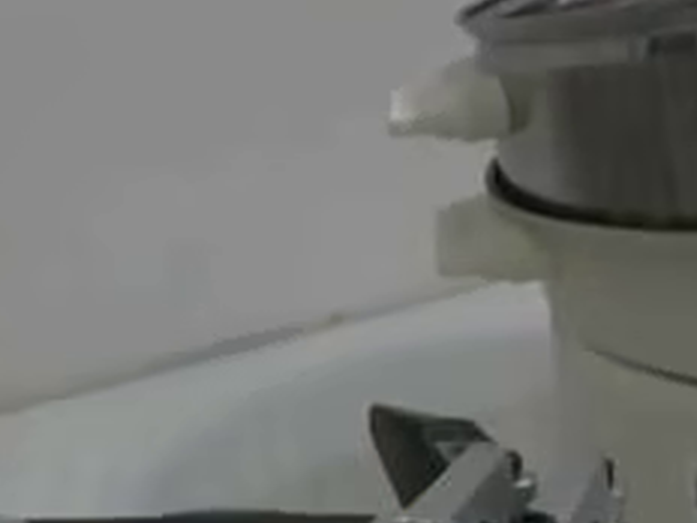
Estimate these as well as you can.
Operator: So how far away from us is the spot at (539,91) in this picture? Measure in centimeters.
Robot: 36.5 cm
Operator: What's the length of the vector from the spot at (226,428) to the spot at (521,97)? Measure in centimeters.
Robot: 32.0 cm
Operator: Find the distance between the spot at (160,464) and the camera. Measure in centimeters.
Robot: 58.8 cm
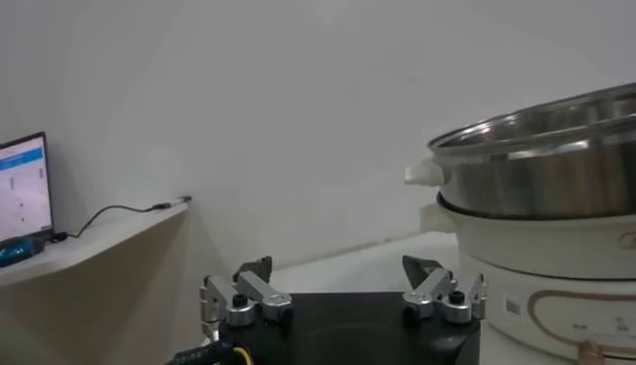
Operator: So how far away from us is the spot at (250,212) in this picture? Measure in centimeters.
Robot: 75.1 cm
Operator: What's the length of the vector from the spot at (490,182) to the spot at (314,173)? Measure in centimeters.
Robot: 45.4 cm
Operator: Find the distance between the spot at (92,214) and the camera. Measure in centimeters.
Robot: 80.0 cm
